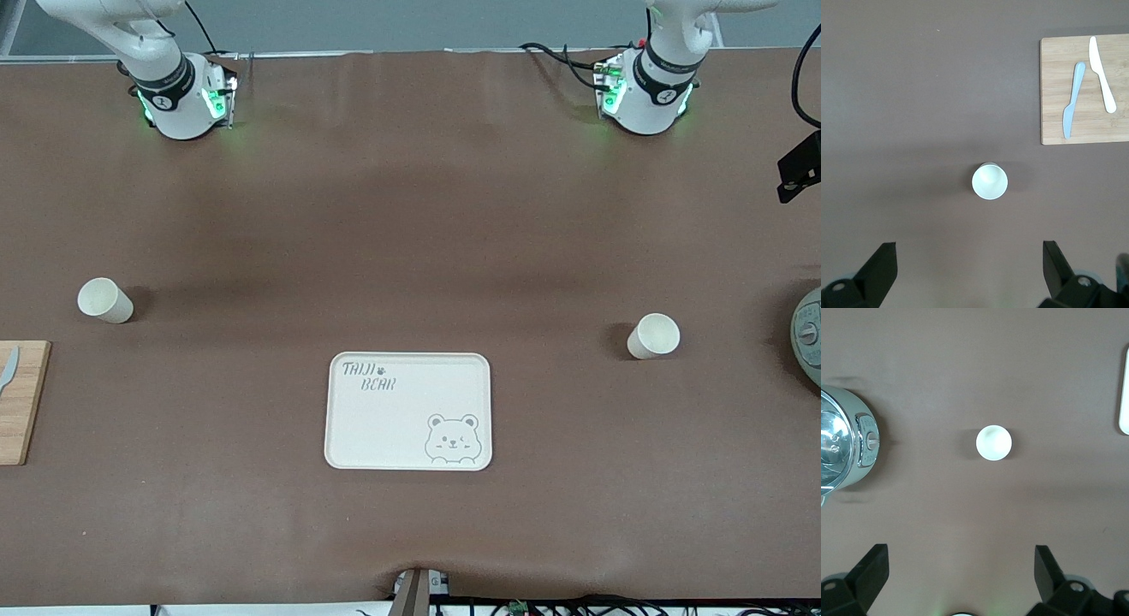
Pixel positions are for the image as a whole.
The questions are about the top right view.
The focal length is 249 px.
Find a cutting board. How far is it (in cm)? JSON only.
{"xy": [1112, 122], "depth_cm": 58.3}
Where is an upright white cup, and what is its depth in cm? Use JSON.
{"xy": [989, 181], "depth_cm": 59.3}
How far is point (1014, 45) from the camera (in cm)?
56.5
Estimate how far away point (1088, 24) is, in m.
0.557
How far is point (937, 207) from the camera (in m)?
0.628
